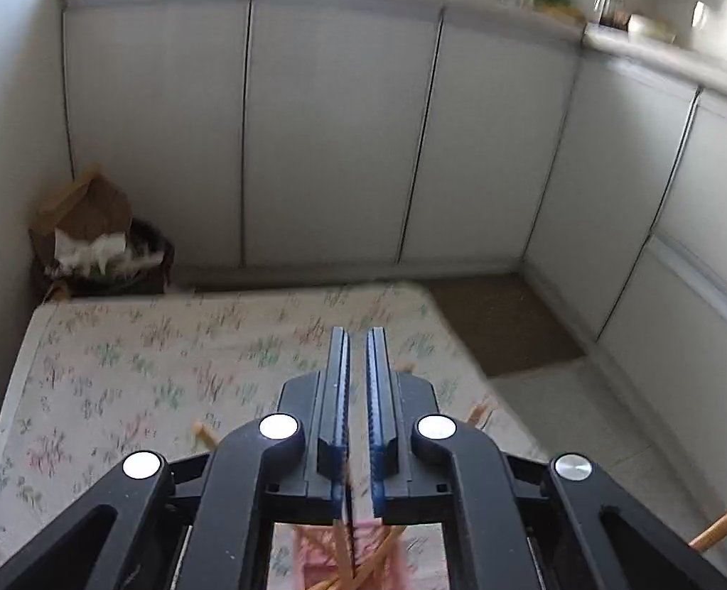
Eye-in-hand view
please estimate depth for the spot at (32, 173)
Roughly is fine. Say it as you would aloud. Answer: Sixty centimetres
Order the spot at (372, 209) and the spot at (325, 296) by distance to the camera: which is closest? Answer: The spot at (325, 296)
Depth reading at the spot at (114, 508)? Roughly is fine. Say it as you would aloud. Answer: Six centimetres
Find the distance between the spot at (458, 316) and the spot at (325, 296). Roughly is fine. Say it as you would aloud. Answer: Sixty centimetres
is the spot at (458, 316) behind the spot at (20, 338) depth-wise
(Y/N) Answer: Y
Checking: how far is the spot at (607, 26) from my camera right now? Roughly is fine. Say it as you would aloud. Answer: One hundred one centimetres
